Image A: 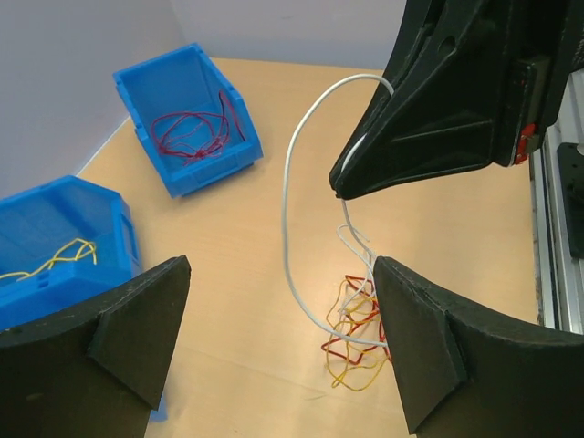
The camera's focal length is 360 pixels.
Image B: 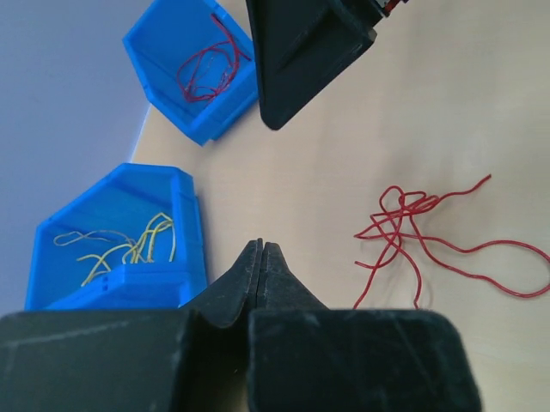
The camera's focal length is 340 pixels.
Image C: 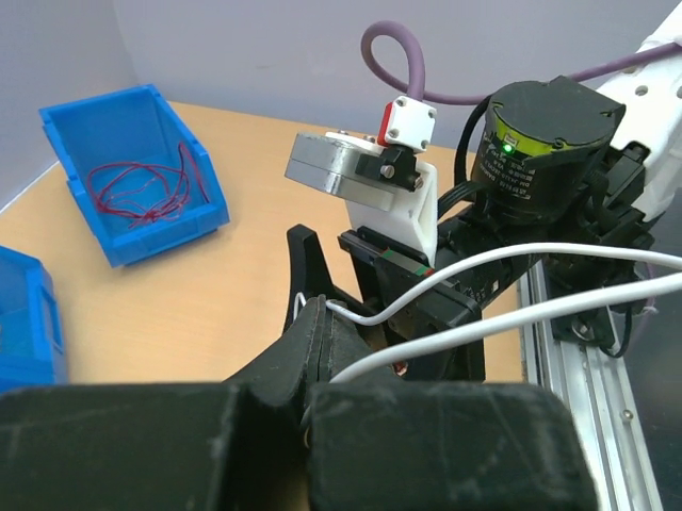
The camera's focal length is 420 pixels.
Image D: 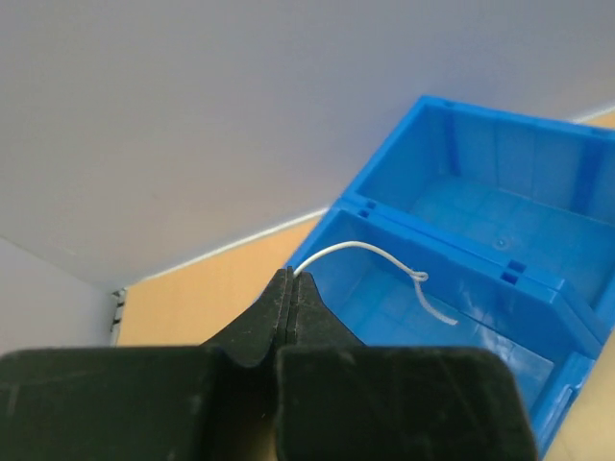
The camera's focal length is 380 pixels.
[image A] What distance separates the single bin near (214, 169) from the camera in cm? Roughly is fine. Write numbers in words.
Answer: Fifty-three centimetres
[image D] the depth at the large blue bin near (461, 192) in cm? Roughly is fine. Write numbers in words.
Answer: Forty-four centimetres
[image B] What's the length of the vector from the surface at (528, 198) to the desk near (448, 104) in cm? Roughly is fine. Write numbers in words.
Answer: Twelve centimetres
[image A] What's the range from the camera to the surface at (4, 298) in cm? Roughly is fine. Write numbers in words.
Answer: Thirty-five centimetres
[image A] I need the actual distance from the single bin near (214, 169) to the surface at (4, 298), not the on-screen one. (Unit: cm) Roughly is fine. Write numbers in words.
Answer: Twenty-nine centimetres
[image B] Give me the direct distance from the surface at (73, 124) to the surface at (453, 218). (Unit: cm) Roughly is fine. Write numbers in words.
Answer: Fifty-eight centimetres
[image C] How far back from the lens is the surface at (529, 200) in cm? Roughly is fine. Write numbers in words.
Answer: Twenty-one centimetres
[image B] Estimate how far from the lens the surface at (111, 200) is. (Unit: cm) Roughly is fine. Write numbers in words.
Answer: Forty-six centimetres
